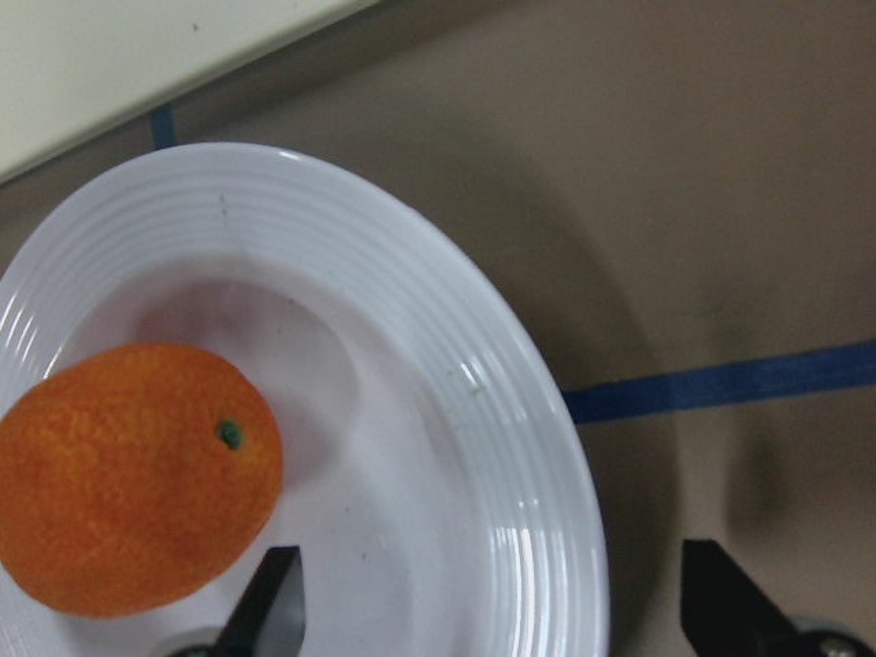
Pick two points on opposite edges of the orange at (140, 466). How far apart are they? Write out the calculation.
True size ≈ 6.8 cm
Endpoints: (140, 344), (140, 611)
Size in pixels = 611 - 344 = 267 px
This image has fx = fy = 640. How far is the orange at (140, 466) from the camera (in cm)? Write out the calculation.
Distance from the camera = focal length * true size / size in pixels = 640 * 6.8 / 267 = 16.3 cm
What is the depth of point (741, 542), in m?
0.156
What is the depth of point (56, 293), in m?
0.202
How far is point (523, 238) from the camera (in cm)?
17.3
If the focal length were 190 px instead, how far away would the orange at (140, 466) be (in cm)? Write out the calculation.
Distance from the camera = focal length * true size / size in pixels = 190 * 6.8 / 267 = 4.8 cm
